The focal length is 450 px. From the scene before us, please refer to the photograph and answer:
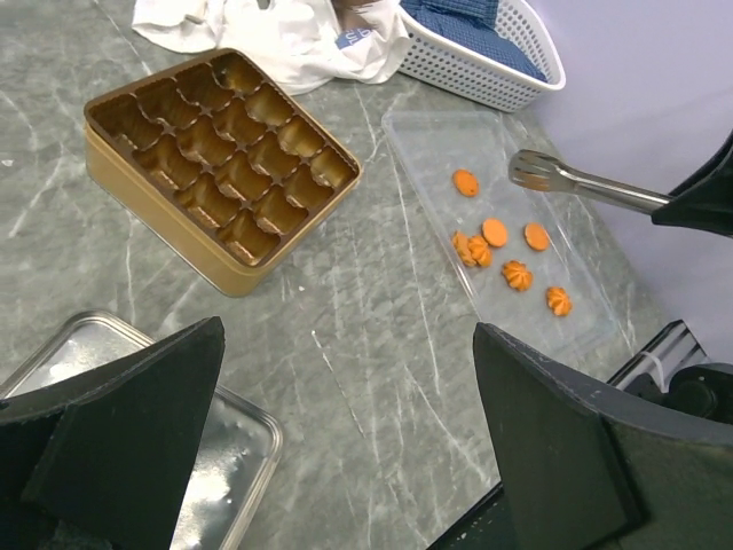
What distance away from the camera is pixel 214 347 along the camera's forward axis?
143 millimetres

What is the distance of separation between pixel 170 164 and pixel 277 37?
0.774 ft

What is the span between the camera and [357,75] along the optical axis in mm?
581

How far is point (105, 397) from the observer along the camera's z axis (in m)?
0.084

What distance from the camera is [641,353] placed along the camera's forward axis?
65.5 cm

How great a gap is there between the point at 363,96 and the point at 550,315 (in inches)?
15.03

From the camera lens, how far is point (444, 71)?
0.645 metres

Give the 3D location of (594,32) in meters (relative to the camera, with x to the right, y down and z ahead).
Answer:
(0.380, -0.405, 0.732)

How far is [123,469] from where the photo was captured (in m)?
0.090

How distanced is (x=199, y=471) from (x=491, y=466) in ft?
0.924

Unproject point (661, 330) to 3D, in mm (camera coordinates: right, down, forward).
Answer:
(478, 85, 716)

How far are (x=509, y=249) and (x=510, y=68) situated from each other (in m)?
0.306

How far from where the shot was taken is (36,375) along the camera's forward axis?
304 millimetres

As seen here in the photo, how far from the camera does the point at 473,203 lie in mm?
612

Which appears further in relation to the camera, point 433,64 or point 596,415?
point 433,64

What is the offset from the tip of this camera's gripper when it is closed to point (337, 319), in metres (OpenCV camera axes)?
(-0.021, 0.022, 0.286)

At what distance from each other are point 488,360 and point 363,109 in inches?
20.44

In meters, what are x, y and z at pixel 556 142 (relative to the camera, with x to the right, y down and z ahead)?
(0.350, -0.248, 0.816)

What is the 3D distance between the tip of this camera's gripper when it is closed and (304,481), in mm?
258

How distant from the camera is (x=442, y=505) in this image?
405 mm

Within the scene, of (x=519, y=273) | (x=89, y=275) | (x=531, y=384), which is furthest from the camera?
(x=519, y=273)

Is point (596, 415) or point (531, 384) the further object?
point (531, 384)

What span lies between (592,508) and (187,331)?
10.7 cm

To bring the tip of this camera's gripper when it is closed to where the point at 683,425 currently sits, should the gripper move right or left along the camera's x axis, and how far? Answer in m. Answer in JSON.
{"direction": "right", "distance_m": 0.053}

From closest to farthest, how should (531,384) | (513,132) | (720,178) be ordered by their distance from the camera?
(531,384)
(720,178)
(513,132)

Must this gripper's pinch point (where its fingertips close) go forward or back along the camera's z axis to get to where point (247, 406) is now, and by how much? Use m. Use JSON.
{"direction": "forward", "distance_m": 0.210}

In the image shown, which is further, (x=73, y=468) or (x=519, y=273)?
(x=519, y=273)
